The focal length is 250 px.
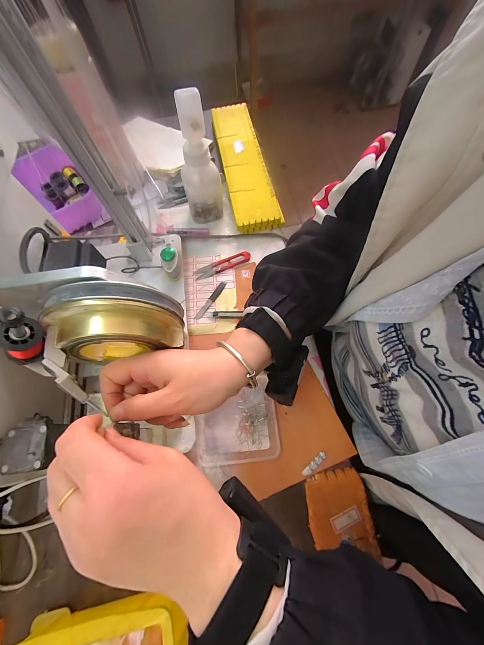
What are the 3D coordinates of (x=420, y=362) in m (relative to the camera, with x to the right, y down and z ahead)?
(0.140, 0.031, 0.197)

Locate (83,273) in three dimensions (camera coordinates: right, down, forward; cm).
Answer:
(-12.3, -3.8, 19.5)

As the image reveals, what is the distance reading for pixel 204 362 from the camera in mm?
222

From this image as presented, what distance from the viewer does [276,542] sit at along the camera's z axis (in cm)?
17.0

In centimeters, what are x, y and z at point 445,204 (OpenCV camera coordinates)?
(14.5, -8.4, 17.9)

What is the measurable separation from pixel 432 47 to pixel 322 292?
2054 millimetres

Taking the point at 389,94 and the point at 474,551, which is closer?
the point at 474,551

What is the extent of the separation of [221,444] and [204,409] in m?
0.14

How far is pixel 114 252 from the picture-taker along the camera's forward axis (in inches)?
17.48

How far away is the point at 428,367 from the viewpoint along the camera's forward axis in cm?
19.3

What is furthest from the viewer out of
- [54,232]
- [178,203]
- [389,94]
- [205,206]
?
[389,94]

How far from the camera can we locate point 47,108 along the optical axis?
225 mm

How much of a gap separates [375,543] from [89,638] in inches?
11.57

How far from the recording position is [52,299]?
20.1 centimetres

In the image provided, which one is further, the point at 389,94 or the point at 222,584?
the point at 389,94

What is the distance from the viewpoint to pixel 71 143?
256mm

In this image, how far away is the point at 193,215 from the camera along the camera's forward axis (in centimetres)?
46.1

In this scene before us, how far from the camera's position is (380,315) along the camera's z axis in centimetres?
22.1

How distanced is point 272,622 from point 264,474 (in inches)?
7.08

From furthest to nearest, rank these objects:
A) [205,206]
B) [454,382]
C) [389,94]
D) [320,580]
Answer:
[389,94]
[205,206]
[454,382]
[320,580]

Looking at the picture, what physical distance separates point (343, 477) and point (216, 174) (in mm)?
473

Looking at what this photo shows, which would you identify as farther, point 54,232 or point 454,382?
point 54,232

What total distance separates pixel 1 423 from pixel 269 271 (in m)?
0.32
